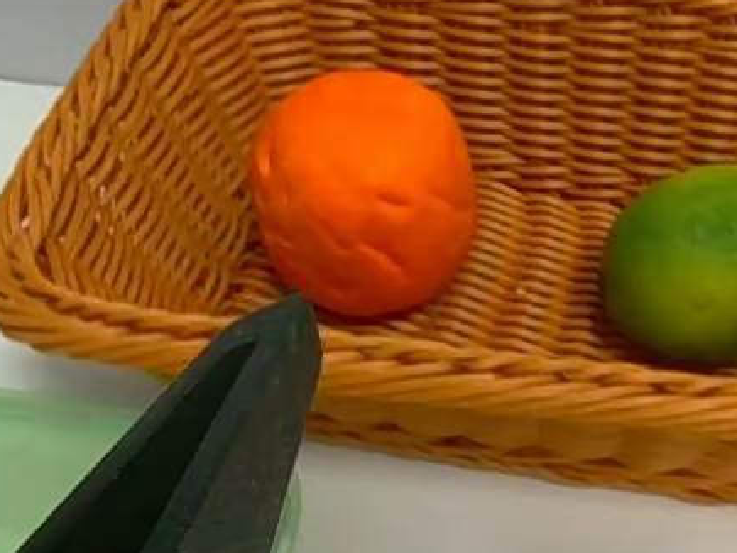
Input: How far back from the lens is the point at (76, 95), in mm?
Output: 358 mm
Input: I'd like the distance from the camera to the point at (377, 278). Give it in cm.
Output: 36.0 cm
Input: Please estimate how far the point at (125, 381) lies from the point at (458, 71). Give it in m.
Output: 0.164 m
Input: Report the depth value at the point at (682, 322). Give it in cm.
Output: 33.8 cm
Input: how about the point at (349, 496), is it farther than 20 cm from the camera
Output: Yes
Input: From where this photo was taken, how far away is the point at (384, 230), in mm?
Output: 352 mm
